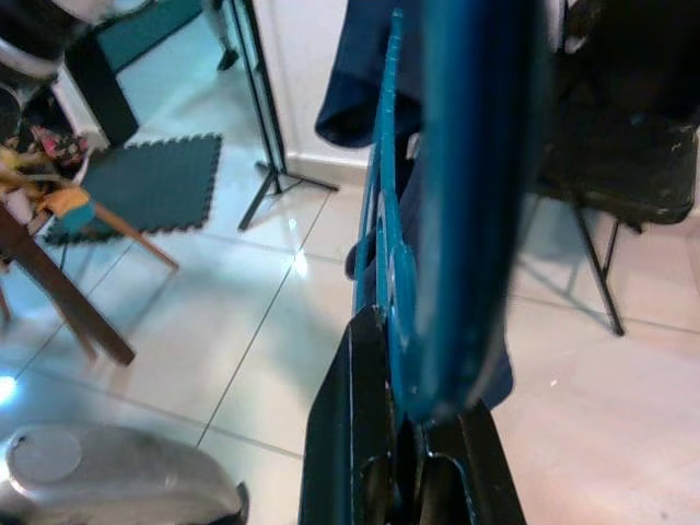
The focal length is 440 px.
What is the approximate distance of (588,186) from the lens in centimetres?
92.0

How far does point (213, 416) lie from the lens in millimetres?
1017

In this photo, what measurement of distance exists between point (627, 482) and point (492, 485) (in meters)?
1.056

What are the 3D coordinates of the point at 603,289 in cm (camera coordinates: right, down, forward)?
(60.4, 7.6, 105.0)

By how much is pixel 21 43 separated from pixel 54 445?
296 mm

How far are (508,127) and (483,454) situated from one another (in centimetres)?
4.8

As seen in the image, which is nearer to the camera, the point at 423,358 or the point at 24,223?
the point at 423,358

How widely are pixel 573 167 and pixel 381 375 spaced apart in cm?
102.7

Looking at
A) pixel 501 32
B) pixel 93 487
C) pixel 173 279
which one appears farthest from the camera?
pixel 173 279

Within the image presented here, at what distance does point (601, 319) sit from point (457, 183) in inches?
48.26

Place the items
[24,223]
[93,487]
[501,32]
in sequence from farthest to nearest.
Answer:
1. [24,223]
2. [93,487]
3. [501,32]

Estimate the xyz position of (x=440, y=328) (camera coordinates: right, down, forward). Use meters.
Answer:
(0.013, 0.010, 0.065)

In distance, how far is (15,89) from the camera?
0.331 meters

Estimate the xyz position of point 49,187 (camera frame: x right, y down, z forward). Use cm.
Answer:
(-64.7, -15.0, 94.6)

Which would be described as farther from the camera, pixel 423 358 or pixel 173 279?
pixel 173 279

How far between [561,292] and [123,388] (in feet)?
3.758

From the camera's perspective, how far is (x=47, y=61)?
31.4 centimetres

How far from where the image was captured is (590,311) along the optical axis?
112.5cm

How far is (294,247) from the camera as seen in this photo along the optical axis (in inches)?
53.43

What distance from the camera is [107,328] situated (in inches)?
40.53

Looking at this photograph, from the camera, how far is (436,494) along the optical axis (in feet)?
0.215

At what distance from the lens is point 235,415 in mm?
1016

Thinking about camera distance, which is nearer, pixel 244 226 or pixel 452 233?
pixel 452 233
